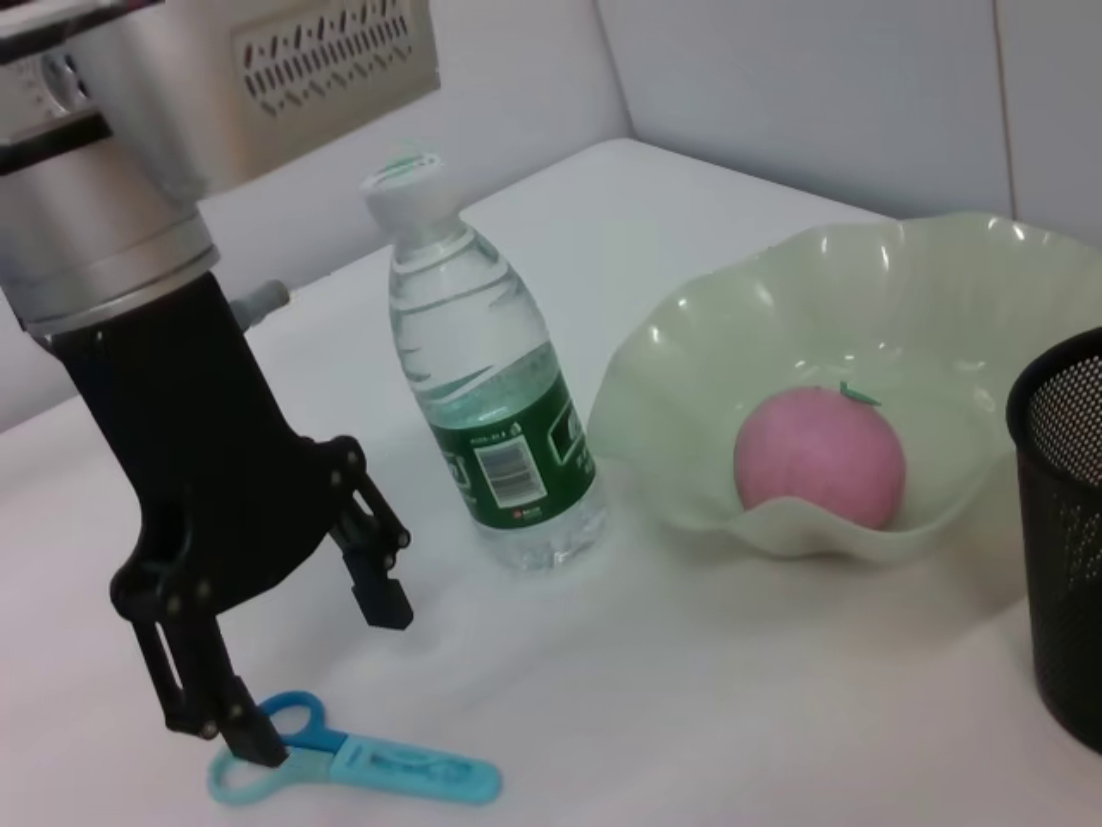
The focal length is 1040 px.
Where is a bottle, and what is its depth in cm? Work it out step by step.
Location: (476, 354)
Edges: (389, 165), (571, 557)
Apparent size = sqrt((571 - 389)**2 + (557 - 165)**2) = 432 px
Actual size ~ 17.9 cm
Distance from the camera = focal length * actual size / apparent size = 1040 * 17.9 / 432 = 43.1 cm
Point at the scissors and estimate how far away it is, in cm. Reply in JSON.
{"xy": [328, 757], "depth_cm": 39.1}
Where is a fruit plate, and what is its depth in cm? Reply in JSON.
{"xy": [927, 310], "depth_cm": 48.0}
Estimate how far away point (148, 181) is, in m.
0.273
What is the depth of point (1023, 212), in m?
0.541
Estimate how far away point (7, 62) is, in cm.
24.4
